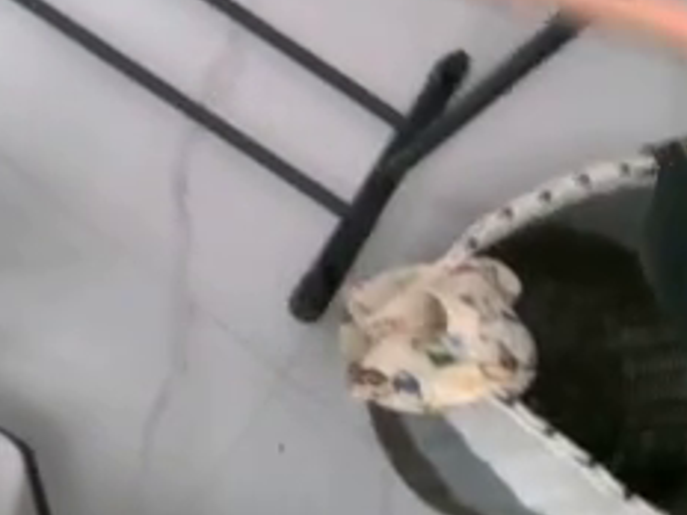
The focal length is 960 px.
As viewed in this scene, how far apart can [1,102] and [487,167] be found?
0.601 metres

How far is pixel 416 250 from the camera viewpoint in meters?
1.172

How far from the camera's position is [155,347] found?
103.6 centimetres

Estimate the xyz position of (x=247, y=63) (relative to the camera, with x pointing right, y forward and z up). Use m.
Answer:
(-0.119, 1.153, 0.236)

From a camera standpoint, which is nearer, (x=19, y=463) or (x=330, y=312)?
(x=19, y=463)

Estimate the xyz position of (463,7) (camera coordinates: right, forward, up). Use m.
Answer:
(0.155, 1.279, 0.332)

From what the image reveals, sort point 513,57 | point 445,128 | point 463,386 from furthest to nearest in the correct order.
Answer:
1. point 445,128
2. point 513,57
3. point 463,386

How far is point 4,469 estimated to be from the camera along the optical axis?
724mm

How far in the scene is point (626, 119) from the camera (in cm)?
132.6

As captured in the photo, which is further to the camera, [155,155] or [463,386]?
[155,155]

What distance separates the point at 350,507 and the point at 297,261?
10.94 inches

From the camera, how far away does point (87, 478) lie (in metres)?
0.981

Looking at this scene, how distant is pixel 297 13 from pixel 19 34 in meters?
0.346

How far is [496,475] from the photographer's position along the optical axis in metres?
0.809

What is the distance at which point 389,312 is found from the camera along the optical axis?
640 millimetres

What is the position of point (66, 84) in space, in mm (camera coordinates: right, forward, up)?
(-319, 1068, 200)

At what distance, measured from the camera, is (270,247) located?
1.109 meters

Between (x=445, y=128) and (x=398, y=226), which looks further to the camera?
(x=398, y=226)

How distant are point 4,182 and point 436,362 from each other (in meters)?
0.587

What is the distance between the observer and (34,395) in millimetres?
981

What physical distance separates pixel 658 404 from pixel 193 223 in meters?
0.553

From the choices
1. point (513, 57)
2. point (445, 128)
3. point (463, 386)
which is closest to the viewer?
point (463, 386)

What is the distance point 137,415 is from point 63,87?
0.382m
